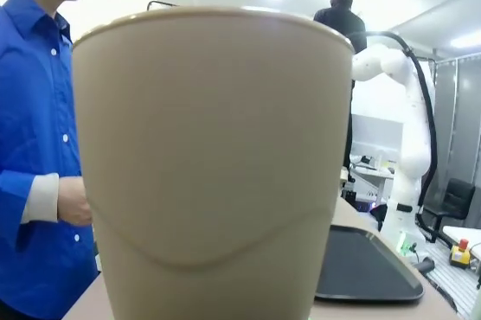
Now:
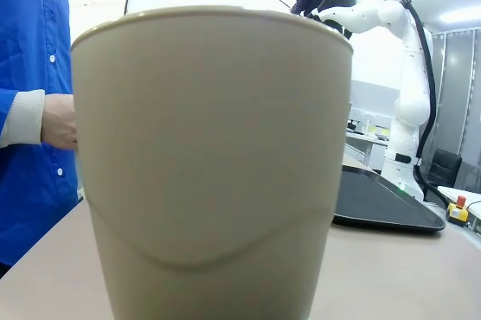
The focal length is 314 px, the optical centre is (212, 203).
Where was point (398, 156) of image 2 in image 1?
[399, 206]
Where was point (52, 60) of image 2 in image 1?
[65, 139]
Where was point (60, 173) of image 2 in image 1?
[77, 239]
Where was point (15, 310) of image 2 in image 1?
out of view
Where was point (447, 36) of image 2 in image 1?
[459, 62]
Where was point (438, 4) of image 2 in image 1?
[447, 31]
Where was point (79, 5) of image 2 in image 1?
hidden
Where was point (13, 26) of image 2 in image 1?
[27, 112]
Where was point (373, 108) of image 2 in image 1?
[385, 143]
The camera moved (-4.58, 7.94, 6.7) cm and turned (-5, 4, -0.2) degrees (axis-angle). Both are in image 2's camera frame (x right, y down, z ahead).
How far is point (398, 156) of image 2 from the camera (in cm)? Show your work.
In image 1: (399, 206)
Lens distortion: too large to triangulate
Depth ≈ 85.9 cm
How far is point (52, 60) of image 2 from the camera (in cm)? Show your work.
In image 1: (65, 139)
Lens distortion: too large to triangulate
Depth ≈ 47.4 cm
